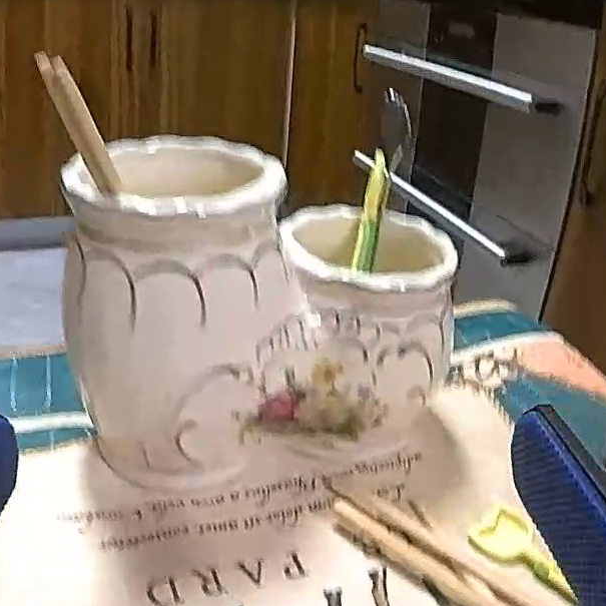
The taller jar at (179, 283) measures 89 mm across.
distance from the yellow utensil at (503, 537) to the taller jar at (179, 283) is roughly 170 mm
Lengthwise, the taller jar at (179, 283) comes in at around 151 mm.
